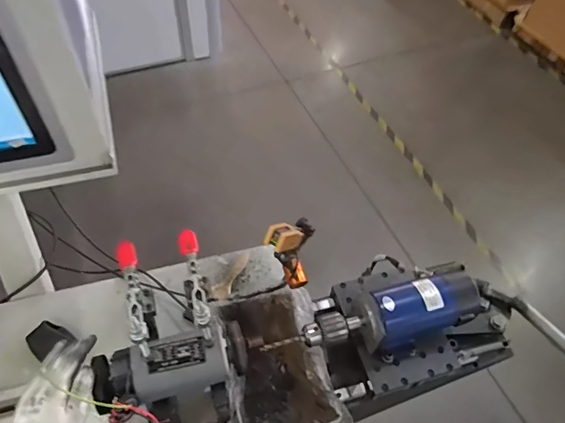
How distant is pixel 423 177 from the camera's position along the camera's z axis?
2.072 metres

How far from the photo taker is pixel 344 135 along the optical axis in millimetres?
2375

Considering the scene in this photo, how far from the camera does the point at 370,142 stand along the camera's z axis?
2.265 meters

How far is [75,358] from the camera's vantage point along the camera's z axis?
22.98 inches

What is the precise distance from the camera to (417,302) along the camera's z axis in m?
0.716

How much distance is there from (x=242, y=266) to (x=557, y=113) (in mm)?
2273

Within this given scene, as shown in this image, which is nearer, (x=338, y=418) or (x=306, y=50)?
(x=338, y=418)

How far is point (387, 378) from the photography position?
727mm

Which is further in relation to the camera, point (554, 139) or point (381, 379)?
point (554, 139)

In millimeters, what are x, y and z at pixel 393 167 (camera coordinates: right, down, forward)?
(544, -214, 2183)

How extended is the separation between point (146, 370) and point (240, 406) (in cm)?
16.6

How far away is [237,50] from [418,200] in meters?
1.243

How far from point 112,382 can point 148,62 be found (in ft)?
6.966

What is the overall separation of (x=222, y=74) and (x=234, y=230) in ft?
3.473

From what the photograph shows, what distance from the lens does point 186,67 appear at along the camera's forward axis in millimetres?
2450

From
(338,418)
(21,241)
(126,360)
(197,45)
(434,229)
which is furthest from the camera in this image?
(197,45)

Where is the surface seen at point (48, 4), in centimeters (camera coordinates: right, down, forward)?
(-24.3, -21.5, 46.9)

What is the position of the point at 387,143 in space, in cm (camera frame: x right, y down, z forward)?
(51.8, -33.4, 219.8)

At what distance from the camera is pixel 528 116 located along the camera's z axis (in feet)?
8.421

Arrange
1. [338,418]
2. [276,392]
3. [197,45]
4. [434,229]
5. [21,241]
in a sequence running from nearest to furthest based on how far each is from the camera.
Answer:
[338,418], [276,392], [21,241], [434,229], [197,45]

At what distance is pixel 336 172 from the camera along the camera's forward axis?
6.761ft

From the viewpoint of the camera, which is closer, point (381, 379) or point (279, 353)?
point (381, 379)

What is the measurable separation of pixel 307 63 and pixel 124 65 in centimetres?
97.9
